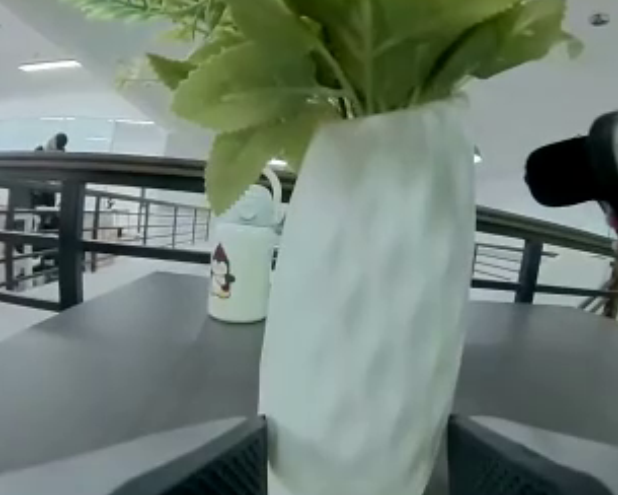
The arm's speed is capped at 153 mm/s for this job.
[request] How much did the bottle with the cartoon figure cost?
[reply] Can't tell from the photo
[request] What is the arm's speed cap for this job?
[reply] 153 mm/s
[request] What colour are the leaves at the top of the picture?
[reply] Green
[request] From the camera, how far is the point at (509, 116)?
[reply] Somewhere near 367.2 cm.
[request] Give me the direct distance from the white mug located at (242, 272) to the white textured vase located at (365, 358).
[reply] The distance is about 33.4 cm.
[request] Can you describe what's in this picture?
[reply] Two dark gripper jaws are on either side of a white vase holding leafy green plants, with a white bottle on a dark grey table behind it and a railing in the background.
